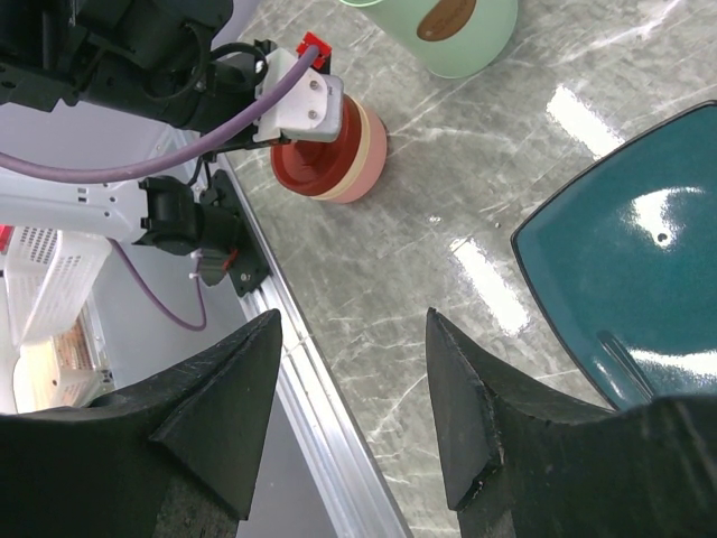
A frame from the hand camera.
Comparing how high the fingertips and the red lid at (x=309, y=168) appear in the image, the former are lower.
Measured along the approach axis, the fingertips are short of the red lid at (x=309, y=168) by 28.0 cm.
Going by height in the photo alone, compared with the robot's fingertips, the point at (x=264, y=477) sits lower.
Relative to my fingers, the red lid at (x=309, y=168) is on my left.
